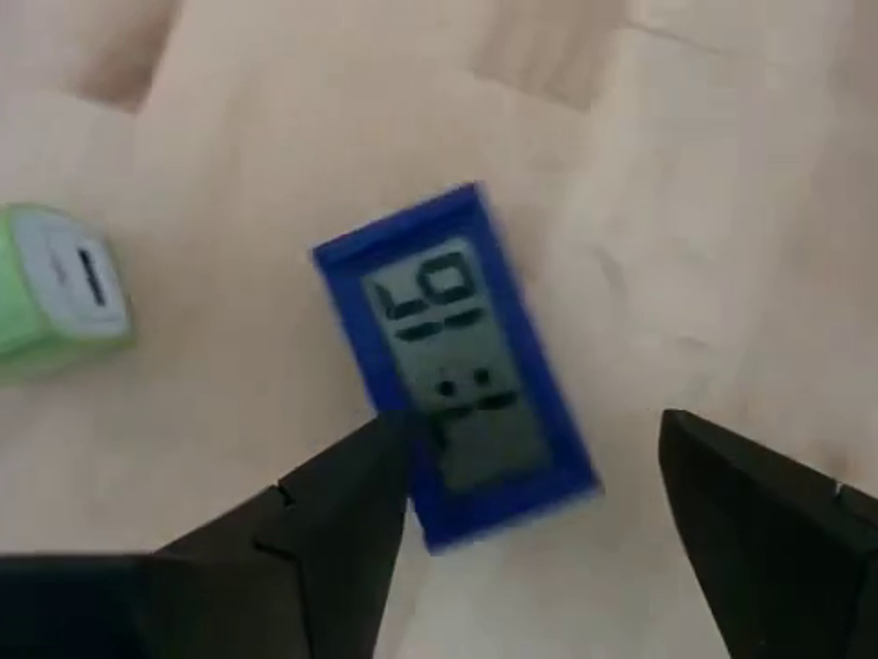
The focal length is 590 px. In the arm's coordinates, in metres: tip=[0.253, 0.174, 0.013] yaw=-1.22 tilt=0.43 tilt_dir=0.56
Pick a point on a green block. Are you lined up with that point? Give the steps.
Green block: at (8, 291)
Where the gripper would land: (533, 432)
Offset right in the image ≈ -0.093 m
Offset up in the image ≈ 0.025 m
Image right, in the arm's axes = (cos(yaw), sin(yaw)) = (cos(-1.22), sin(-1.22)) = (0.344, -0.939)
Image up, in the arm's axes = (-sin(yaw), cos(yaw)) = (0.939, 0.344)
Move = offset right × image right + offset up × image up = -0.093 × (0.344, -0.939) + 0.025 × (0.939, 0.344) = (-0.009, 0.096) m
Goal = tip + move = (0.253, 0.174) + (-0.009, 0.096) = (0.244, 0.270) m
Length of the move = √((-0.009)² + 0.096²) = 0.096 m
Lined up (within 0.02 m)? 0.096 ≥ 0.02, so no
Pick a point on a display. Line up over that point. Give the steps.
Display: at (458, 367)
Where the gripper would land: (533, 432)
Offset right in the image ≈ -0.014 m
Offset up in the image ≈ 0.012 m
Image right, in the arm's axes = (cos(yaw), sin(yaw)) = (cos(-1.22), sin(-1.22)) = (0.344, -0.939)
Image up, in the arm's axes = (-sin(yaw), cos(yaw)) = (0.939, 0.344)
Move = offset right × image right + offset up × image up = -0.014 × (0.344, -0.939) + 0.012 × (0.939, 0.344) = (0.006, 0.017) m
Goal = tip + move = (0.253, 0.174) + (0.006, 0.017) = (0.259, 0.191) m
Length of the move = √(0.006² + 0.017²) = 0.018 m
Lined up already (within 0.02 m)? 0.018 < 0.02, so yes
